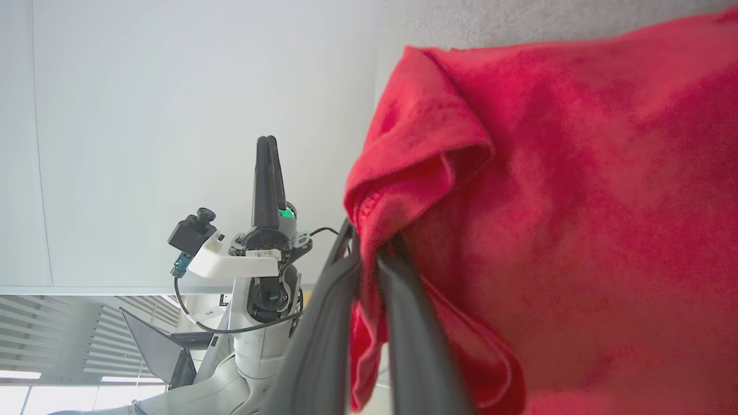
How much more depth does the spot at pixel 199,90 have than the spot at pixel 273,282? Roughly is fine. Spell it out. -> Thirty centimetres
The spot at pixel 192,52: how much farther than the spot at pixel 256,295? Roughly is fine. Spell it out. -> Twenty-seven centimetres
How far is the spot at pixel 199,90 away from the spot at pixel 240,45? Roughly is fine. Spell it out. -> Twelve centimetres
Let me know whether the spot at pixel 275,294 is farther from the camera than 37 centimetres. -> No
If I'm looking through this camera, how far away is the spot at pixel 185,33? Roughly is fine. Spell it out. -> Fifty-four centimetres
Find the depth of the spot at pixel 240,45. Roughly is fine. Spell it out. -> Fifty-six centimetres
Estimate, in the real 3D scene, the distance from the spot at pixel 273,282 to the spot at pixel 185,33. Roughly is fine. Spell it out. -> Fifty-five centimetres
